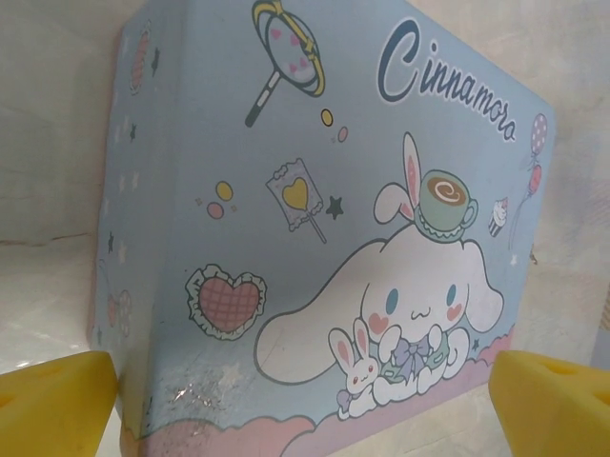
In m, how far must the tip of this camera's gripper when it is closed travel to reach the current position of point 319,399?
0.018

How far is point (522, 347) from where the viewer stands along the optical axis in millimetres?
399

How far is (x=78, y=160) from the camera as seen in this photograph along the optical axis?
12.2 centimetres

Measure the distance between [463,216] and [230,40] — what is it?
10.0 centimetres

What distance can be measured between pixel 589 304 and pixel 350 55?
0.625 metres

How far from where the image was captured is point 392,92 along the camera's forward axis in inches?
4.04

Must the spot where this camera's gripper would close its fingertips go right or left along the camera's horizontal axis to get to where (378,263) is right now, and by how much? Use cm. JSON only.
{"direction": "right", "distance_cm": 2.3}

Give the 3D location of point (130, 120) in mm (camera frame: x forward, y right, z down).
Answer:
(102, -46, -30)

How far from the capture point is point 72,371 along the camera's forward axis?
0.078m

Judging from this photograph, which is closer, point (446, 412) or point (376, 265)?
point (376, 265)

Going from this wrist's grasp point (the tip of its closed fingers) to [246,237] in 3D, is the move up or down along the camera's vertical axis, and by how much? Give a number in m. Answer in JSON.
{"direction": "up", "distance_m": 0.033}

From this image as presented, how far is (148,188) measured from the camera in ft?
0.277

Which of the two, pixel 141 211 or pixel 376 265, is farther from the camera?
pixel 376 265

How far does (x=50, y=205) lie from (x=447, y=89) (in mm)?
132

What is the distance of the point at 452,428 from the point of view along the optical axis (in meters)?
0.324

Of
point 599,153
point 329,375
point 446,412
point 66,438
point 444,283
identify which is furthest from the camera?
point 599,153

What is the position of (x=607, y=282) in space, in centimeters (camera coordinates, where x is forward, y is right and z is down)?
(58.2, 48.5, 8.3)

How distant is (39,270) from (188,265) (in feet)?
0.248

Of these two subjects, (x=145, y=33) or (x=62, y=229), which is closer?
(x=145, y=33)

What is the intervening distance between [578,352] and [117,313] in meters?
0.653

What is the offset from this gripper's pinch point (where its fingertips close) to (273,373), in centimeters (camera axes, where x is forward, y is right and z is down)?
(0.0, -0.7, 0.1)

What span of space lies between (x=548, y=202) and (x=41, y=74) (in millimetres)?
427

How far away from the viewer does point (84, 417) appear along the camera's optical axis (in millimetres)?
81

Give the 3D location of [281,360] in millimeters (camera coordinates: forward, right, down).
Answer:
(94, -4, 33)

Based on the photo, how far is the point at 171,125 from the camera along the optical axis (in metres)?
0.074

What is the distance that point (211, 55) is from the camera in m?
0.073

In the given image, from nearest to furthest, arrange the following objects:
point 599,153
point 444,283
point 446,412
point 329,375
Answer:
point 329,375
point 444,283
point 446,412
point 599,153
